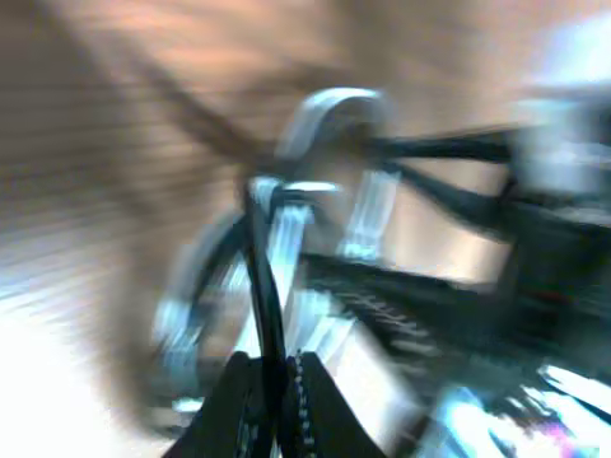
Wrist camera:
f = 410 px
**The point at (155, 270) closer than the point at (396, 167)?**
Yes.

**From where this photo was taken, how far away is the point at (260, 43) (cm)? Just the number.**
16.0

**What is the depth value of the point at (233, 213) (cm)? Just the number.**
16.9

**How far off is the point at (260, 43) from the point at (233, 213) (cm)? Just the number.**
6.7

